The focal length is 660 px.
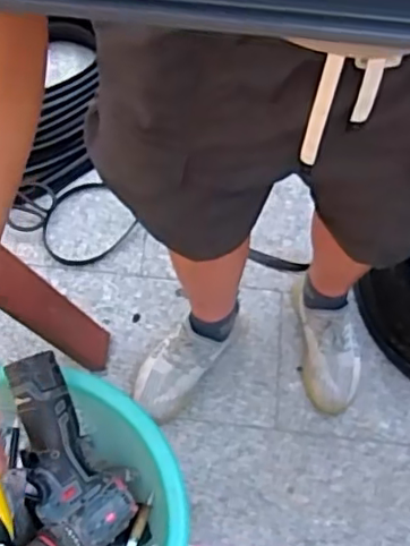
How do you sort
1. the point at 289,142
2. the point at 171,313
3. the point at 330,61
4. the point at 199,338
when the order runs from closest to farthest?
1. the point at 330,61
2. the point at 289,142
3. the point at 199,338
4. the point at 171,313

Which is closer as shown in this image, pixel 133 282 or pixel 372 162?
pixel 372 162

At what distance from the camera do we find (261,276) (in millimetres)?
1388

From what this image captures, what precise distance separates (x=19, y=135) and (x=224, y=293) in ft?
2.28

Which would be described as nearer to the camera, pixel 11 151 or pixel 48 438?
pixel 11 151

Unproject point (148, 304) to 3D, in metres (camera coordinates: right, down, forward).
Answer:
(-0.113, 0.064, 1.334)

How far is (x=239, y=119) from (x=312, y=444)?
77.4cm

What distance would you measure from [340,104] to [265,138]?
0.271ft

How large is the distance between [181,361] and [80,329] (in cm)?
20.3

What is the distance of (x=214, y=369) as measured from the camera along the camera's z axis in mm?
1276

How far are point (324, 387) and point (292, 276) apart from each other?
0.25 m

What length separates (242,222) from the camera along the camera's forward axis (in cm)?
91.1

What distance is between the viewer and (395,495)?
1.21 meters

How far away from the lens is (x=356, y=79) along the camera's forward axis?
0.59m

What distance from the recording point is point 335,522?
117.9 cm

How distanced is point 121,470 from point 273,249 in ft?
2.59

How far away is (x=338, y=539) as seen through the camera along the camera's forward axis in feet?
3.83

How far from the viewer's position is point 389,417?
1.27 m

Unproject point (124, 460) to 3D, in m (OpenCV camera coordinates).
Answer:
(-0.091, 0.211, 0.724)

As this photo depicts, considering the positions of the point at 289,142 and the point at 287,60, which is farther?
the point at 289,142

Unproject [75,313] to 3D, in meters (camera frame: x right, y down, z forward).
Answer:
(-0.245, 0.076, 1.239)

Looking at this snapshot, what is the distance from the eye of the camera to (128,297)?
1344mm

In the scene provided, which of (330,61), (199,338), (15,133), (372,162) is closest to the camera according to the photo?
(15,133)
